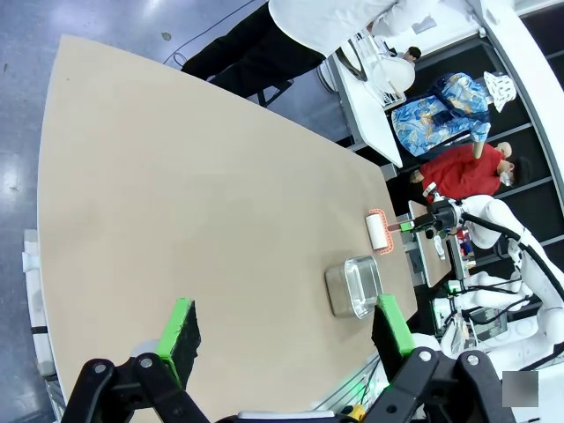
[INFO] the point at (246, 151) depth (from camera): 57 cm
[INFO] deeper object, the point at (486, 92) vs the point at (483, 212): The point at (486, 92)
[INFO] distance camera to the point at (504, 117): 334 cm
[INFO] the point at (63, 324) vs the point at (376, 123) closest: The point at (63, 324)
